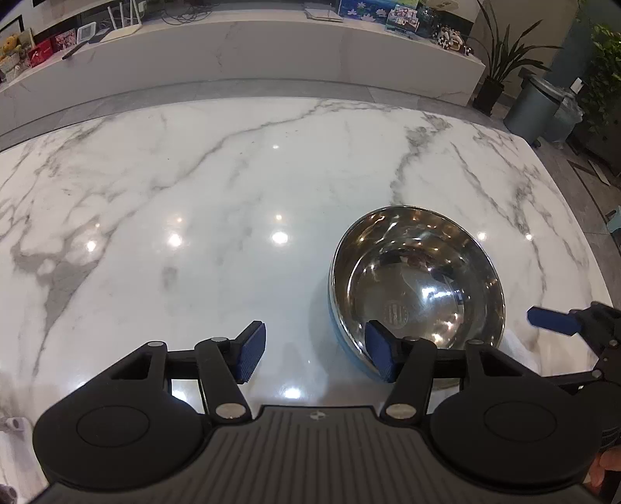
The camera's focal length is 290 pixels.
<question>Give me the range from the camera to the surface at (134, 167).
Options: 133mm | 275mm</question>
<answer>275mm</answer>
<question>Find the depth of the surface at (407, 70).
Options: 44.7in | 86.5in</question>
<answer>44.7in</answer>
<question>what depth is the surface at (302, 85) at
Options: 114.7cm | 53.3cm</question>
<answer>114.7cm</answer>
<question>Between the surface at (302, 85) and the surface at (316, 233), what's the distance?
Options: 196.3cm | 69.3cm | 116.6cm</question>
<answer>116.6cm</answer>
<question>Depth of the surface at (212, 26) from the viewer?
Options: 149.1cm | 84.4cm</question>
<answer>84.4cm</answer>
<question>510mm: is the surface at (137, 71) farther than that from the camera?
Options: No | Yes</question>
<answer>Yes</answer>
